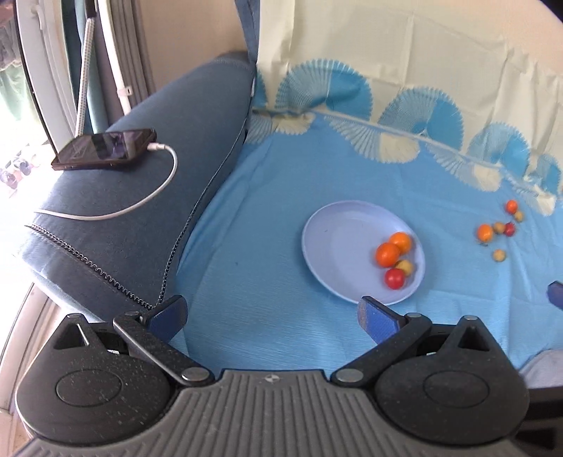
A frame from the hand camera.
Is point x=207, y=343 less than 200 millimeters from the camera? no
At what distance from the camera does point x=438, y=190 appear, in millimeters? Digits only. 504
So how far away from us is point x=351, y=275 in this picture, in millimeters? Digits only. 368
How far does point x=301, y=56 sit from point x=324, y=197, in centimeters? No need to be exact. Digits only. 39
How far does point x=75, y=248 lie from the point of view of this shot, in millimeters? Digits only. 204
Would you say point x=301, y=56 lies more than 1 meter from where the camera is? no
